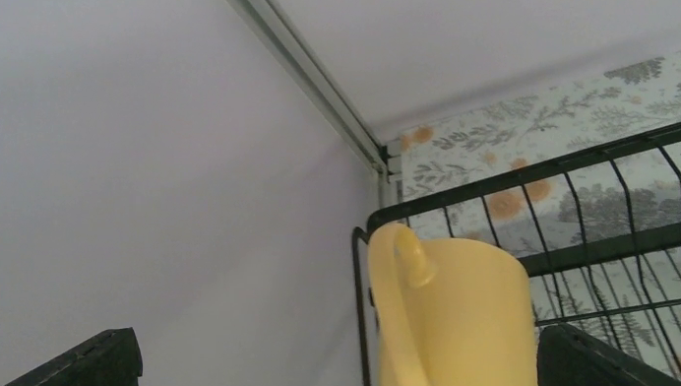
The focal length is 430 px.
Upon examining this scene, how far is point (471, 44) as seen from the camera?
499 mm

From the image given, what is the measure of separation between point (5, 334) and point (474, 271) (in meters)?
0.219

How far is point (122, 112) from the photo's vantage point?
0.265 metres

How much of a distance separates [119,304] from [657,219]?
484mm

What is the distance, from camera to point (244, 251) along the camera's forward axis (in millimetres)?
349

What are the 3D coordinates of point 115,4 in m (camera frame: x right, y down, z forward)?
(-0.150, -0.126, 0.278)

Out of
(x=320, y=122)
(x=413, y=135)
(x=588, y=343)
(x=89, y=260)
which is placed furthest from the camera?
(x=413, y=135)

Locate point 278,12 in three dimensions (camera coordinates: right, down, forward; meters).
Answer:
(-0.065, -0.191, 0.448)

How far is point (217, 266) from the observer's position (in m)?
0.316

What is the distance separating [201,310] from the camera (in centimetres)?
29.2

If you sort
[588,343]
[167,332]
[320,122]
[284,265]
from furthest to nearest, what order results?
[320,122], [284,265], [167,332], [588,343]

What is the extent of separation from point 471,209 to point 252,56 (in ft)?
1.023

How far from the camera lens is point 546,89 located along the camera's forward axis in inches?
21.79

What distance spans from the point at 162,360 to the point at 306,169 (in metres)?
0.265

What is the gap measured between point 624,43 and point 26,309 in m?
0.602

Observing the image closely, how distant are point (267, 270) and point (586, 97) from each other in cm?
43.5

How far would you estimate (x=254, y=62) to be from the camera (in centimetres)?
42.3

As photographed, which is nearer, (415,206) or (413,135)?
(415,206)

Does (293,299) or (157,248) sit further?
(293,299)

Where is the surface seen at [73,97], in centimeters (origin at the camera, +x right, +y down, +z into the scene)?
(-15.2, -5.4, 23.6)

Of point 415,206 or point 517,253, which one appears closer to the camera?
point 415,206

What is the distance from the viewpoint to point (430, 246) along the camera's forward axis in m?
0.221

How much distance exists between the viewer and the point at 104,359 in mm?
81
